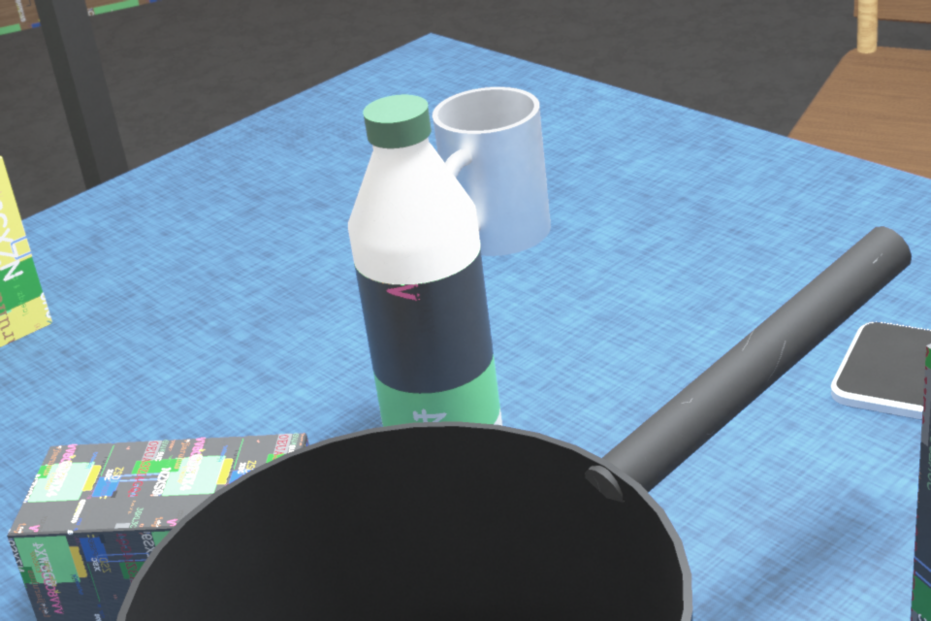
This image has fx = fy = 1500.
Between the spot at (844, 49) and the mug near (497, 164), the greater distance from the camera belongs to the spot at (844, 49).
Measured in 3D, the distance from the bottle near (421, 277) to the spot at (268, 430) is 6.3 inches.
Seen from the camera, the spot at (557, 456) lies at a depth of 23.0 inches.
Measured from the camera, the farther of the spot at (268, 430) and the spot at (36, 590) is the spot at (268, 430).
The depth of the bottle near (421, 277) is 27.6 inches.
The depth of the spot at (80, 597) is 25.9 inches.
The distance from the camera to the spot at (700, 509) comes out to 28.1 inches.
